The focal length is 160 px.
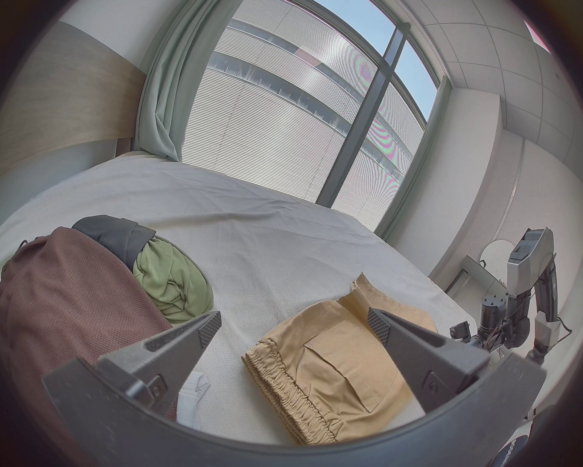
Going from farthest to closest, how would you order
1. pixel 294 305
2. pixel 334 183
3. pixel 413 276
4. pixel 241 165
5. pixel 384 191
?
pixel 384 191, pixel 334 183, pixel 241 165, pixel 413 276, pixel 294 305

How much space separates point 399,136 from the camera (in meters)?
1.417

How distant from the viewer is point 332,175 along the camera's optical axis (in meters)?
1.435

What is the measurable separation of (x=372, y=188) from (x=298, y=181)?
0.904 meters

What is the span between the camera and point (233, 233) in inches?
15.31

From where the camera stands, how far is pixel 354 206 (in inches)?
65.33

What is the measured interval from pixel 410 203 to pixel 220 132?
2.160m

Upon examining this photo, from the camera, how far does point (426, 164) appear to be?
1.505 m

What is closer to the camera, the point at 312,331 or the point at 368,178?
the point at 312,331

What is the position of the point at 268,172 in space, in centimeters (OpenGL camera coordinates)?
(-17.9, 48.1, -118.4)

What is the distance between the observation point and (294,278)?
1.117 feet

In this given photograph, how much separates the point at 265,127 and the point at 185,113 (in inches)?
21.25

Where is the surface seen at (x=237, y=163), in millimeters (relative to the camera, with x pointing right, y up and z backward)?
(-383, 503, -1041)

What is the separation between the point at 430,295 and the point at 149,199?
3.800 feet

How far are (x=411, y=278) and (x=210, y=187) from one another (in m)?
1.059

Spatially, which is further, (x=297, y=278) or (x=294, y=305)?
(x=297, y=278)

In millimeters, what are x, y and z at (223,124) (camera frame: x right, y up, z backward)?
(-446, 715, -851)

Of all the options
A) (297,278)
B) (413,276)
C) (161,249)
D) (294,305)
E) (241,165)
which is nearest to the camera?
(161,249)

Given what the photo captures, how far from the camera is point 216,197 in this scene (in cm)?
55.1

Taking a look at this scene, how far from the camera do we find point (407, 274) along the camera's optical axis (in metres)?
0.705

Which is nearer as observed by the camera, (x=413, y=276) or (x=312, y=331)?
(x=312, y=331)

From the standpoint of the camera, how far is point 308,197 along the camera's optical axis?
148.8 cm

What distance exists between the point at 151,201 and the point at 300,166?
1163 mm
